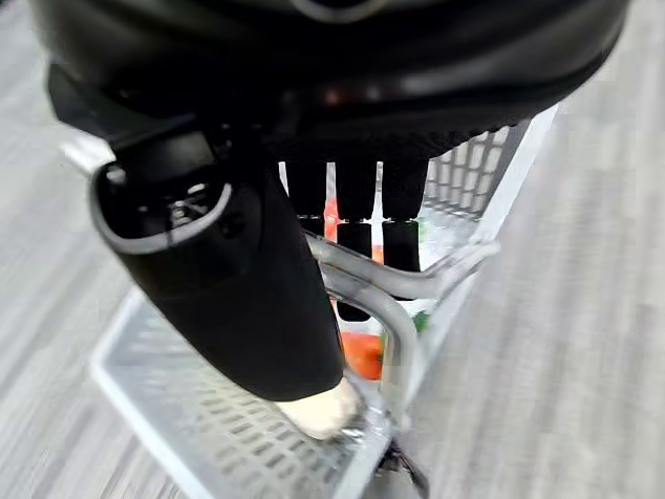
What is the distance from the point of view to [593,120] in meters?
0.73

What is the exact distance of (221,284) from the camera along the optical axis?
0.05m

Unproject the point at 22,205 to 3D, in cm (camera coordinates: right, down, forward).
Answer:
(-94.5, -13.2, 96.7)

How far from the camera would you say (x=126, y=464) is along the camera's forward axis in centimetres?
60.2

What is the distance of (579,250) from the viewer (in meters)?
0.62

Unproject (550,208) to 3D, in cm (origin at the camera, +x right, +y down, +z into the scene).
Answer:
(45.3, -8.6, 66.6)

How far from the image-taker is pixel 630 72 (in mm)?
765

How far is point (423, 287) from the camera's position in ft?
0.33

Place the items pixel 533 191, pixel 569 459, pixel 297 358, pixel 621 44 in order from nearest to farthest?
pixel 297 358 → pixel 569 459 → pixel 533 191 → pixel 621 44

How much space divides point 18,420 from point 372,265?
0.98m

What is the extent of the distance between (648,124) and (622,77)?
150mm

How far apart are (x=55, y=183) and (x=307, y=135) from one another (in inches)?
49.76

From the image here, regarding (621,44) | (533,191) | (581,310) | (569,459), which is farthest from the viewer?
(621,44)

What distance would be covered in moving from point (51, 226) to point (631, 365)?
4.540 feet

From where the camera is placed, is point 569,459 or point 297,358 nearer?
point 297,358

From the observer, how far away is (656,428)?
485mm

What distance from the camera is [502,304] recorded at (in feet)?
1.98

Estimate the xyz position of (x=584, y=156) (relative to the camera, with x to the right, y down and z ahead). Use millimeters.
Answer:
(550, -202, 700)

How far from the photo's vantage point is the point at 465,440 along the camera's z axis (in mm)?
523

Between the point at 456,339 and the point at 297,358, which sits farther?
the point at 456,339

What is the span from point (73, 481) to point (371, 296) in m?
0.85

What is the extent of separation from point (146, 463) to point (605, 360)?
0.85m
